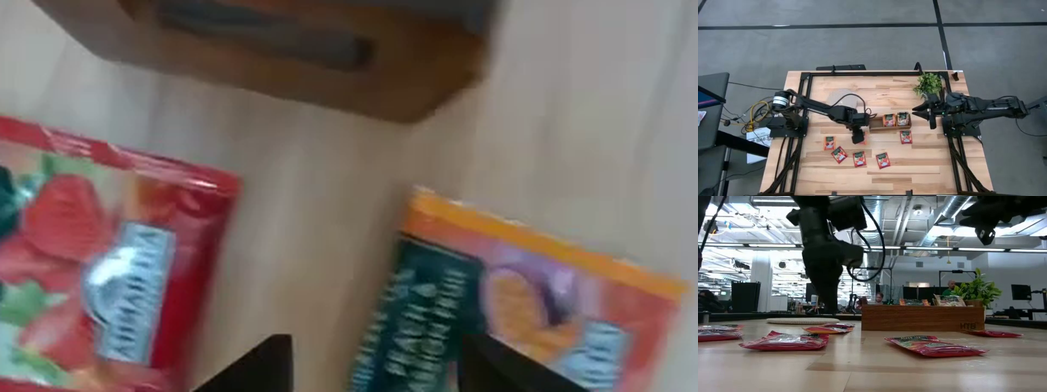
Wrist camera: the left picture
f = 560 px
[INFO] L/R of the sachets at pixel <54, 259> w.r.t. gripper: Left
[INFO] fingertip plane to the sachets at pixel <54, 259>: 1.0 inches
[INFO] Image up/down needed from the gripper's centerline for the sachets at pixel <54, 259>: Up
